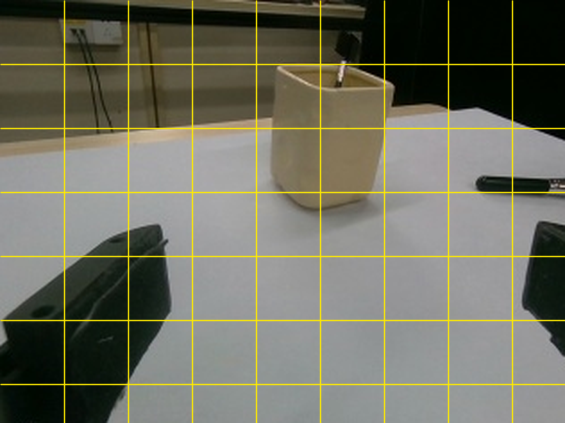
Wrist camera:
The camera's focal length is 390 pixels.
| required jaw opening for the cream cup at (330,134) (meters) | 0.098 |
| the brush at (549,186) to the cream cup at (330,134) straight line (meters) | 0.271 |
